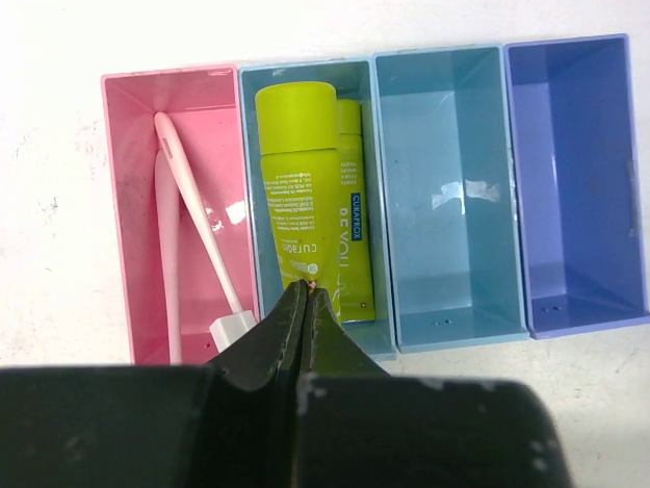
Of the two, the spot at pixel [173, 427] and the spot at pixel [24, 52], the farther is the spot at pixel [24, 52].
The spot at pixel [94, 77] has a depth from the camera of 28.7 cm.
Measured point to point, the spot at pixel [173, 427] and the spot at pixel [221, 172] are 27.1 cm apart.
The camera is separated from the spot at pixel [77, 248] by 29.1 cm.
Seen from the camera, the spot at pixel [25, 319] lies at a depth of 29.1 cm.
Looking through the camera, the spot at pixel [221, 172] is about 28.7 cm away.
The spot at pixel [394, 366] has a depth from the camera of 30.5 cm.
